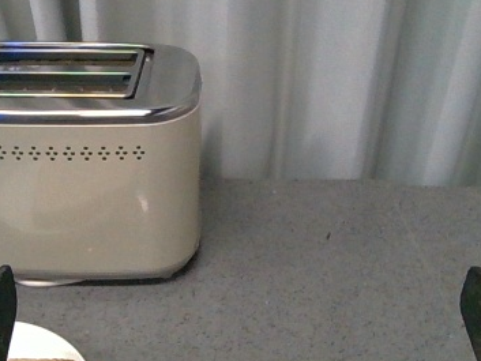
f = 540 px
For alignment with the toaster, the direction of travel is left.
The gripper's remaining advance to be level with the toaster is two hundred eighty-five millimetres.
